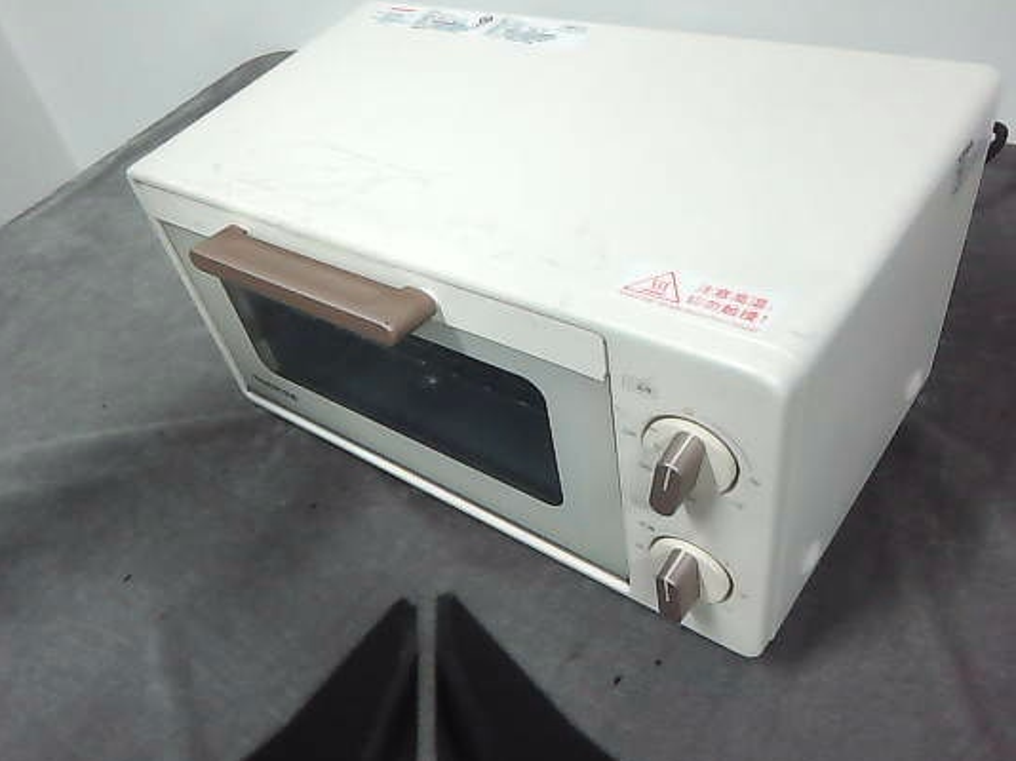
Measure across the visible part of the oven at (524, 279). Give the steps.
Physical size ≈ 27.7 cm
Edge pixels: (417, 488), (653, 31)
Size in pixels = sqrt((653 - 417)^2 + (488 - 31)^2) = 514 px
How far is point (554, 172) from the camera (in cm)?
37.3
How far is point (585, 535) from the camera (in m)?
0.419
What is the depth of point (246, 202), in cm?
42.1
